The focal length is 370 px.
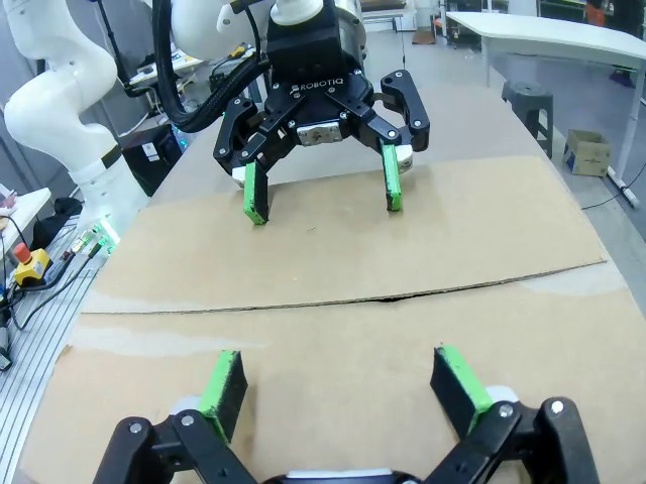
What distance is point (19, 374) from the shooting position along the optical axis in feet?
1.565

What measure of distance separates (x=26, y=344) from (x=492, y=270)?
0.777m

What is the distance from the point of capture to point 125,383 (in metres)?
0.167

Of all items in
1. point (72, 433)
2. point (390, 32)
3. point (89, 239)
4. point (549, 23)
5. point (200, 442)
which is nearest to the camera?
point (200, 442)

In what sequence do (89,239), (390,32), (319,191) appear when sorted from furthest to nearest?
(390,32)
(89,239)
(319,191)

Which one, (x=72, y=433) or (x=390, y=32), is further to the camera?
(x=390, y=32)

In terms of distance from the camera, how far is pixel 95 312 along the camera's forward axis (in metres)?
0.212

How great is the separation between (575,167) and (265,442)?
6.262 feet

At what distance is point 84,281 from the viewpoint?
2.029 ft

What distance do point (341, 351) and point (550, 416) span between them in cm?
10.3

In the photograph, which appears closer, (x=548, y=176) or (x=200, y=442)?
(x=200, y=442)

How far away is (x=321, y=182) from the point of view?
0.882 feet

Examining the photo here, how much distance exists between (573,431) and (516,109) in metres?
1.976

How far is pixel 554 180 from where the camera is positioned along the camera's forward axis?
0.226 metres

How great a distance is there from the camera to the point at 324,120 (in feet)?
0.803

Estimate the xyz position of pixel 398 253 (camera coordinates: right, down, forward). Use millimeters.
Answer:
(42, 2, 204)

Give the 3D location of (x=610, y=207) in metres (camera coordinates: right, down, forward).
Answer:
(1.298, -0.196, 1.284)

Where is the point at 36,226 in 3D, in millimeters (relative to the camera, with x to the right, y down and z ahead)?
(-955, -80, 945)

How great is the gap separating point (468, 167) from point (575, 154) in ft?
5.487

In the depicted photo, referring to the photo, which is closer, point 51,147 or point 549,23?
point 51,147

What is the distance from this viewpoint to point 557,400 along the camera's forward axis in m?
0.083

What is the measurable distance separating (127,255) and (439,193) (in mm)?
233

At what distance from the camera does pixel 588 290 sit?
0.492 ft
